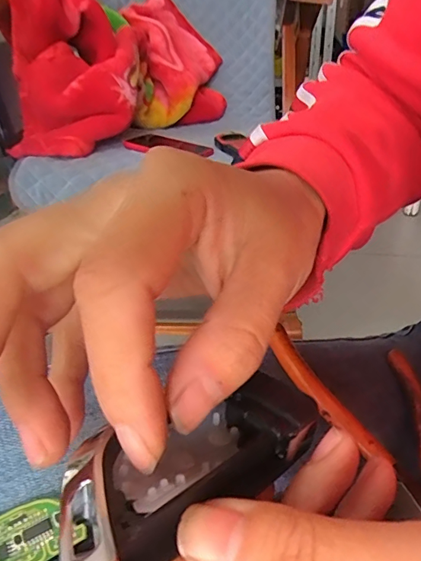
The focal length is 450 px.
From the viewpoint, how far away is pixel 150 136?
91.9cm

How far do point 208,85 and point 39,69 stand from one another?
456mm

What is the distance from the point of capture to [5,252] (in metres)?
0.107

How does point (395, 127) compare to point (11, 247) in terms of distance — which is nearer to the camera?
point (11, 247)

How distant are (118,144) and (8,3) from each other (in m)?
0.247

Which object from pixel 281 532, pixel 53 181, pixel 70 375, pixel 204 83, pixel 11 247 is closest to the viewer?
pixel 281 532

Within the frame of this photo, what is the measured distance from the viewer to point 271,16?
3.727 ft

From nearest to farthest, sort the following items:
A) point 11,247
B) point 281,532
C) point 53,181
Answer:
point 281,532 < point 11,247 < point 53,181

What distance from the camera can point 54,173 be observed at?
757 mm

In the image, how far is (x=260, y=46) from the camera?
1136 millimetres

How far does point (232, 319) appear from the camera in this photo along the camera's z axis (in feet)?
0.382

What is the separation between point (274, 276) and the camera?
0.128 m

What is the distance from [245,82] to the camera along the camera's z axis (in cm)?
112.7

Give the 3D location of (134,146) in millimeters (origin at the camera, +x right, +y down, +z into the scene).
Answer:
(-136, -241, 836)

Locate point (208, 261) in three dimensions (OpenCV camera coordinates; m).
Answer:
(0.000, -0.005, 0.129)

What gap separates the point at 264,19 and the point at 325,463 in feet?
4.065

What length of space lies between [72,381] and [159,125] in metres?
0.961

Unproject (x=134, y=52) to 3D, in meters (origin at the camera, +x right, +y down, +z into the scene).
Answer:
(-0.141, -0.425, 0.873)

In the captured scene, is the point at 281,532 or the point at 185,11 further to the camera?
the point at 185,11

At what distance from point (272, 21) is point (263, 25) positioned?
0.026 metres

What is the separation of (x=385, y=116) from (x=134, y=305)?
218mm

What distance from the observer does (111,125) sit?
82.4 centimetres

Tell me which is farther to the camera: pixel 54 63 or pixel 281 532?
pixel 54 63
